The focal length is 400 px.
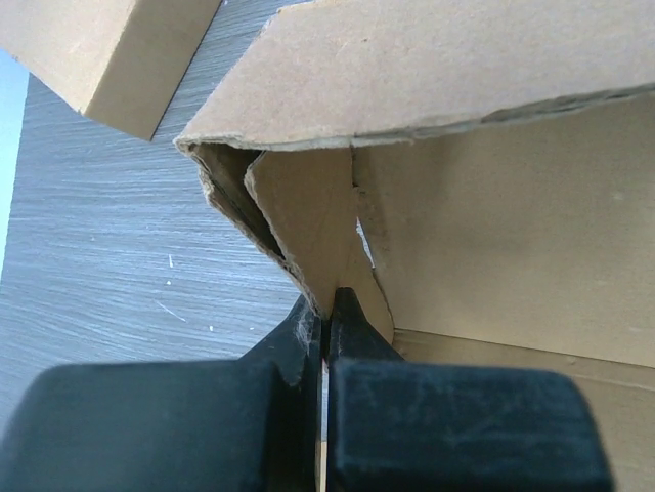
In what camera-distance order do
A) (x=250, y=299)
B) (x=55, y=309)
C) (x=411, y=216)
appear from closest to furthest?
(x=411, y=216) < (x=250, y=299) < (x=55, y=309)

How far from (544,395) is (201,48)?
0.36 m

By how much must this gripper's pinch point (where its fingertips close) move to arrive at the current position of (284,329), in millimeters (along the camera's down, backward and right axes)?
(4, 47, -9)

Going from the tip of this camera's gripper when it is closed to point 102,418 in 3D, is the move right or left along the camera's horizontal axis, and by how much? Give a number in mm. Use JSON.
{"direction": "left", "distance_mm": 16}

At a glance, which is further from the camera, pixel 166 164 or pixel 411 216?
pixel 166 164

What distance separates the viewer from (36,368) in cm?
38.2

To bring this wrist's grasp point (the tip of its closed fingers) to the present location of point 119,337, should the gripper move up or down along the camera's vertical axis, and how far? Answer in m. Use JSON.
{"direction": "down", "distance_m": 0.059}

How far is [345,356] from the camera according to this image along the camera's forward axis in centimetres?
8.5

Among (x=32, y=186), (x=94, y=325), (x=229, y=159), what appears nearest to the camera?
(x=229, y=159)

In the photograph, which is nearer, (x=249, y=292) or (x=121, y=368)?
(x=121, y=368)

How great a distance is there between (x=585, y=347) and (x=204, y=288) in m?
0.25

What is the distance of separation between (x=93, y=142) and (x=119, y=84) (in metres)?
0.11

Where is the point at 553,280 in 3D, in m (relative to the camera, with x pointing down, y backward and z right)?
(0.014, -0.174, 0.099)

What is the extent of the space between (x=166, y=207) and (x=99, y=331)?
5.03 inches

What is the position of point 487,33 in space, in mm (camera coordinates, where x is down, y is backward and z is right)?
(-38, -70, 28)

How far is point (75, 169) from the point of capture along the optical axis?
15.14 inches

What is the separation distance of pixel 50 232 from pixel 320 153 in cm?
39.3

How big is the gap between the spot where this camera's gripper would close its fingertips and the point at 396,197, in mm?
47

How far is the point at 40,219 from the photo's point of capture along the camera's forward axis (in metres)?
0.40

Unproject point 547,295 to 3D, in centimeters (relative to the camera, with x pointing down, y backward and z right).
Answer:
(2.2, -18.1, 10.0)

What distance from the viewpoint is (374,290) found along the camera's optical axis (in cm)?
18.5

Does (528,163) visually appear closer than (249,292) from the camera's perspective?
Yes

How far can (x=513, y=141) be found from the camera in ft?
0.44

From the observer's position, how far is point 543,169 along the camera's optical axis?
0.14 meters

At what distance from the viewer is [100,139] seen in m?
0.37

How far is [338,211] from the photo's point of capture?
128mm

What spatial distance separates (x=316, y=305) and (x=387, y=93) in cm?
6.4
